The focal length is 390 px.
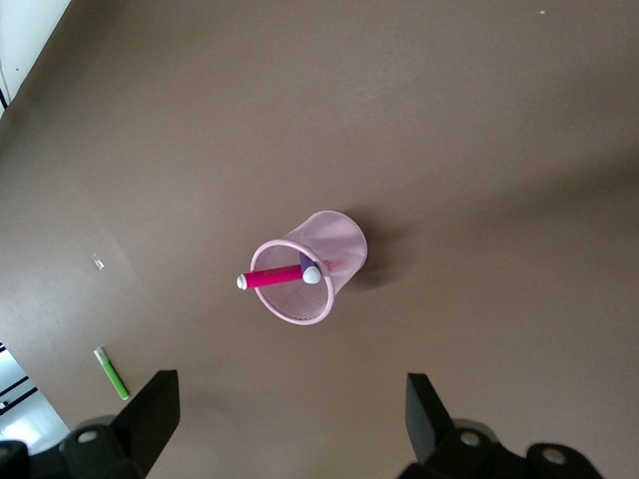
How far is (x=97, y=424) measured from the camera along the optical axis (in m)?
0.113

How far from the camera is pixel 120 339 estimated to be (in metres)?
0.809

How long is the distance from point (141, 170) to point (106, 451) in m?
0.565

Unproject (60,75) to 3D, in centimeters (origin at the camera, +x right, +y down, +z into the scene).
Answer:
(-41.5, -26.3, 60.7)

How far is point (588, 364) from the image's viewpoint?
37.1 centimetres

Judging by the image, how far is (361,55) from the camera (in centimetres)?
37.1

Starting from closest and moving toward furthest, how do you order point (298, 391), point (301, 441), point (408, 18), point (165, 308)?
point (408, 18)
point (298, 391)
point (301, 441)
point (165, 308)

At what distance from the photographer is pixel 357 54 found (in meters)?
0.373

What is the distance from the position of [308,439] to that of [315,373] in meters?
0.145

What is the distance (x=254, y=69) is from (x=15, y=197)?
0.697 meters

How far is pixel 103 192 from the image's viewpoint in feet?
2.161

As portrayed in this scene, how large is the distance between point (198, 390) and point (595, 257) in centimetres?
67.0

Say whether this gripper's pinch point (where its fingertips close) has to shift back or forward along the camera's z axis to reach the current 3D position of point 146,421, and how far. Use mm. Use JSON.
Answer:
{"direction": "back", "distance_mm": 42}

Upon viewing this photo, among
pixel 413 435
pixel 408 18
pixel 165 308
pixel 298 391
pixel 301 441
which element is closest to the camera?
pixel 413 435

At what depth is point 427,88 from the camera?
1.153 feet

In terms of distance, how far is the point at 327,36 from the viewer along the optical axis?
381 millimetres

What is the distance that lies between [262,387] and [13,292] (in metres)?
0.804

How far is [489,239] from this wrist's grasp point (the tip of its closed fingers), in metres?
0.279

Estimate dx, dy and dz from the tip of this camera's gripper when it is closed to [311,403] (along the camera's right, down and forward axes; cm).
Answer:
(-0.6, 18.7, 42.1)

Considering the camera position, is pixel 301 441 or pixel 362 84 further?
pixel 301 441

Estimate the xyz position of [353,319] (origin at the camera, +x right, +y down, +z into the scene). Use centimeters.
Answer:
(4.0, 10.0, 49.0)

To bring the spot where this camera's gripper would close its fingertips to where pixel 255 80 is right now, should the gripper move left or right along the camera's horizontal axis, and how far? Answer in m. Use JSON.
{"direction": "left", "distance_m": 0.066}

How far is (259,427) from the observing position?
0.674 metres

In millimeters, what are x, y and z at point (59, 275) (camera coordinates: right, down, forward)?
(-576, 77, 840)

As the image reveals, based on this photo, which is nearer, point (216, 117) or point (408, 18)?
point (408, 18)

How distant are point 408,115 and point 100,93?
0.477 metres

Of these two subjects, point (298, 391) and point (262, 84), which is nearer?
point (262, 84)
